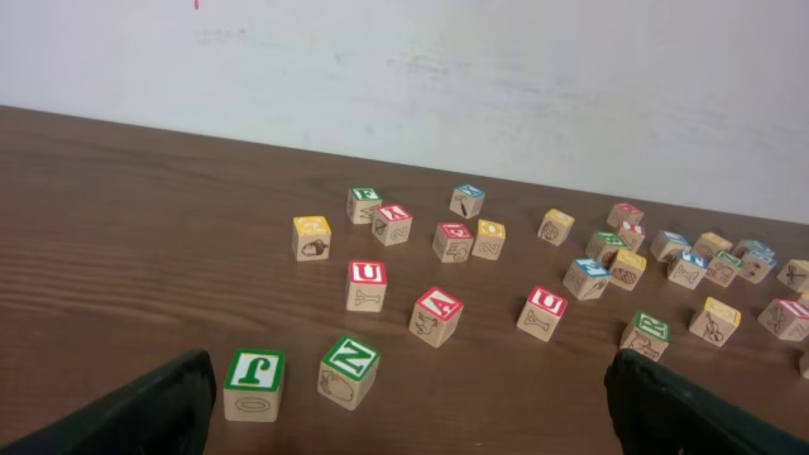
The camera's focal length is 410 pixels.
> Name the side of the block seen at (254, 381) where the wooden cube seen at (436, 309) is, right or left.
right
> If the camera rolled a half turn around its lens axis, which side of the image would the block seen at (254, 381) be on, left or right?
right
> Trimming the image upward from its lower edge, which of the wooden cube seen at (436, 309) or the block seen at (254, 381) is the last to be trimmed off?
the wooden cube
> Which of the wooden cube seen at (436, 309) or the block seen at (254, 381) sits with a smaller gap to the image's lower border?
the block
